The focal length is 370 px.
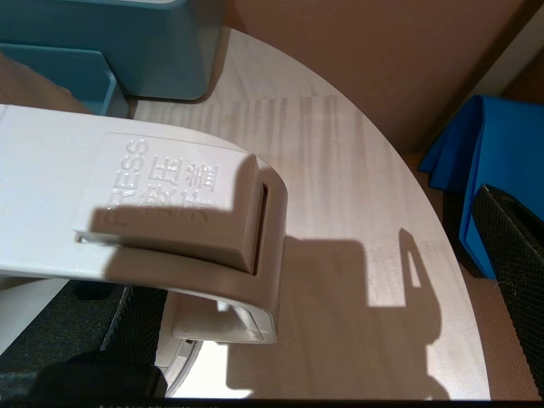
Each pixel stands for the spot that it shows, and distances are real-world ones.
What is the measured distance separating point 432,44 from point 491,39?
3.06 inches

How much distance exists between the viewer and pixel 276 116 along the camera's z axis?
28.0 centimetres

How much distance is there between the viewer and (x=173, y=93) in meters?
0.279

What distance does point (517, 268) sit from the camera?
85 mm

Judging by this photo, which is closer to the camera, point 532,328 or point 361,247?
point 532,328

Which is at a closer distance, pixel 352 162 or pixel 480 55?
pixel 352 162

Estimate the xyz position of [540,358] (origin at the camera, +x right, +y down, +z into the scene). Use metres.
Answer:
(0.060, 0.035, 0.076)

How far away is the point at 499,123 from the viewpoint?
43.7cm

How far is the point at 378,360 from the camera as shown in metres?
0.215

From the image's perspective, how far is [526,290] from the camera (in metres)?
0.081

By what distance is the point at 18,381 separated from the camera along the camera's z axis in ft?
0.213

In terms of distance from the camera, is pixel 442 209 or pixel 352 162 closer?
pixel 352 162

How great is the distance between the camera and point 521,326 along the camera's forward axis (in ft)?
0.274

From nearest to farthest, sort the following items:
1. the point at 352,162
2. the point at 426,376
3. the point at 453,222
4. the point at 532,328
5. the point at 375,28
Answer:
the point at 532,328 < the point at 426,376 < the point at 352,162 < the point at 375,28 < the point at 453,222

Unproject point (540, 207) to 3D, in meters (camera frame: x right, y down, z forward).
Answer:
(0.354, 0.004, 0.449)

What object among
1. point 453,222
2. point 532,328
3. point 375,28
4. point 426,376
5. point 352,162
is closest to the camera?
point 532,328

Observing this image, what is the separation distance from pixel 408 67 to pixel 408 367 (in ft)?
1.346

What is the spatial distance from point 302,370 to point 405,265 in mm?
93

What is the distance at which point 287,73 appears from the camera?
295mm

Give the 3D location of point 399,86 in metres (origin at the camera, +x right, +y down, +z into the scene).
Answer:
(0.187, -0.172, 0.523)

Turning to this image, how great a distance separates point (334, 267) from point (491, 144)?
32.7 centimetres

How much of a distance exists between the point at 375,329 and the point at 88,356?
18.9 centimetres

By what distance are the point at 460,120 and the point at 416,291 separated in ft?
1.154
